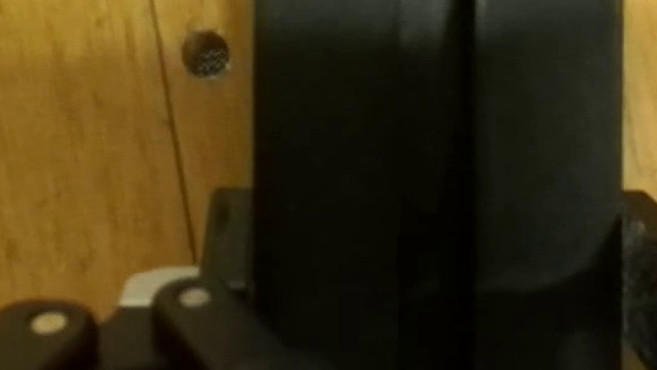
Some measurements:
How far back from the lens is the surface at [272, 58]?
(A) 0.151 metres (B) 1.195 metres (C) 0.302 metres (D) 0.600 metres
(A) 0.151 metres
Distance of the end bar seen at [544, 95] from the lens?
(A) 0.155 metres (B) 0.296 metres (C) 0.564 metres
(A) 0.155 metres
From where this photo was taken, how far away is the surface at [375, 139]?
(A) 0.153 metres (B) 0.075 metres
(A) 0.153 metres
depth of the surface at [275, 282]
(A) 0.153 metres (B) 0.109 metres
(A) 0.153 metres
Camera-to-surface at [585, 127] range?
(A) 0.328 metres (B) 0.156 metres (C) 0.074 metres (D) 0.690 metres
(B) 0.156 metres
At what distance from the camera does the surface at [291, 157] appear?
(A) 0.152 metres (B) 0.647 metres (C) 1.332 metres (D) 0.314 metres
(A) 0.152 metres
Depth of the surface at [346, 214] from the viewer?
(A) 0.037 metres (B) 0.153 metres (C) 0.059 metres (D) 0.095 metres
(B) 0.153 metres
